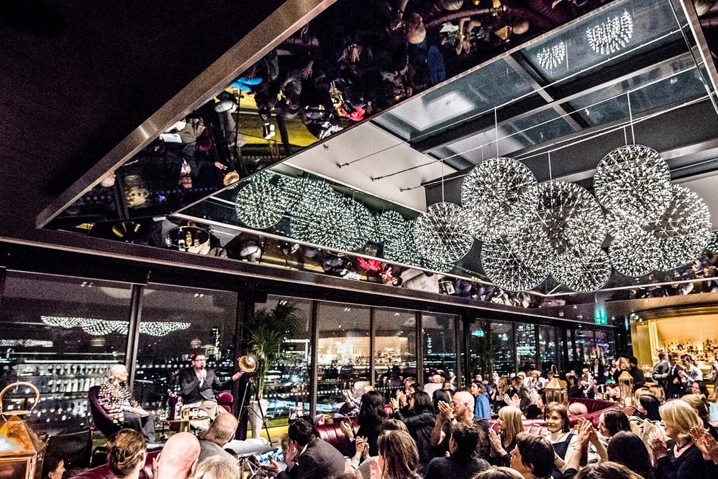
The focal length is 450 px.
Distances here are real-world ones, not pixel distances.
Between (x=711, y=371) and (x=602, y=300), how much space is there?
384cm

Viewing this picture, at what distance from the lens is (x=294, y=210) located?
19.2 feet

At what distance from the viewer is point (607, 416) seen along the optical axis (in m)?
3.61

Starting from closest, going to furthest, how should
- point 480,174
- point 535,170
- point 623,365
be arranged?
point 480,174 → point 535,170 → point 623,365

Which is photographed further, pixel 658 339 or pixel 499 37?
pixel 658 339

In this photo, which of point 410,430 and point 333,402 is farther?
point 333,402

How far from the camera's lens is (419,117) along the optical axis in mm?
5686

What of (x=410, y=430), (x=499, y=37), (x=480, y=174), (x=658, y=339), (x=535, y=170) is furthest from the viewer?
(x=658, y=339)

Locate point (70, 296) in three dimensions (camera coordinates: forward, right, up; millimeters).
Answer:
(7017, -4099, -851)

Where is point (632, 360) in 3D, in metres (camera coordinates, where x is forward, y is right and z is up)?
(13.38, 8.96, -3.95)

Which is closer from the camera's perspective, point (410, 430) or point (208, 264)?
point (410, 430)

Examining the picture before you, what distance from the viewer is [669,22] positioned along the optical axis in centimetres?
360

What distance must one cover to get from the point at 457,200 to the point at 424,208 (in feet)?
2.05

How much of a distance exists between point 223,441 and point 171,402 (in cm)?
365

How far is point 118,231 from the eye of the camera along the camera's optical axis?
18.1 feet

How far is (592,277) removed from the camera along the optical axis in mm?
5978

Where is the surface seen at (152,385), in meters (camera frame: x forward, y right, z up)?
(7.35, -3.17, -2.31)

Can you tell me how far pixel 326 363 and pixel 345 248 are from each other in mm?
3459

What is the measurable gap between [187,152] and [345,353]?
7.57 m

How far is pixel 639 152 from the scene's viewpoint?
12.1 feet

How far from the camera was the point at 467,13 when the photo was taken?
1.99 metres

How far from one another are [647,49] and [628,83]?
21.7 inches

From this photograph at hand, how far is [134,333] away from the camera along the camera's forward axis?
7.22 metres
